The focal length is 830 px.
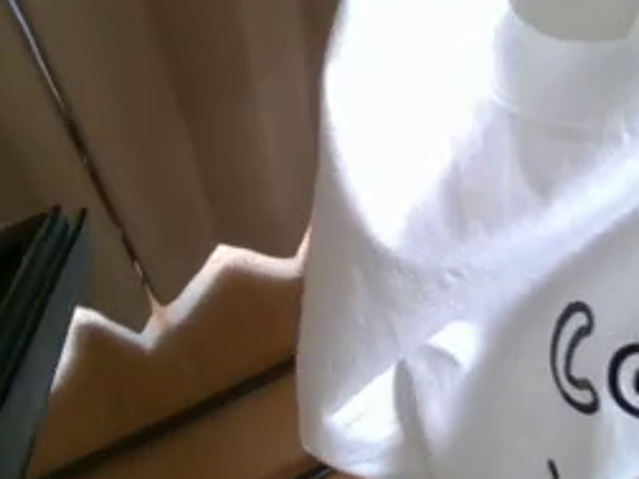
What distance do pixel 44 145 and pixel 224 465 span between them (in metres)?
0.50

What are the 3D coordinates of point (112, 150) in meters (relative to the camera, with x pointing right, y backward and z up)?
(-0.231, -0.930, 0.099)

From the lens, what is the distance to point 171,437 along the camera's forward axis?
1.14 m

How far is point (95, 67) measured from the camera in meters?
0.82

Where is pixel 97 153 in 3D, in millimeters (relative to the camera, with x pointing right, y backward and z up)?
(-244, -915, 95)

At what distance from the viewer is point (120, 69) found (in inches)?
33.29

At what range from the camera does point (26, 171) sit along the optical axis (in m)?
0.90

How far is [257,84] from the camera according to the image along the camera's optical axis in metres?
0.95

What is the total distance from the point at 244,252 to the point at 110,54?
20.32 inches

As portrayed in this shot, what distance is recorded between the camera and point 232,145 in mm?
1030

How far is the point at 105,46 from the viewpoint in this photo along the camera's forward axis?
814 millimetres

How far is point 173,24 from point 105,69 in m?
0.08

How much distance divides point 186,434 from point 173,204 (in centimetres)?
32.8

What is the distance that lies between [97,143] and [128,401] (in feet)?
1.41

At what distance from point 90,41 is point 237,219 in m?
0.42

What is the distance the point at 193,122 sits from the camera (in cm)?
97.0

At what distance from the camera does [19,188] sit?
3.014ft

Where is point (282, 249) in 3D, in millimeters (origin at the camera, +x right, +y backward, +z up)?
(-56, -1272, -16)
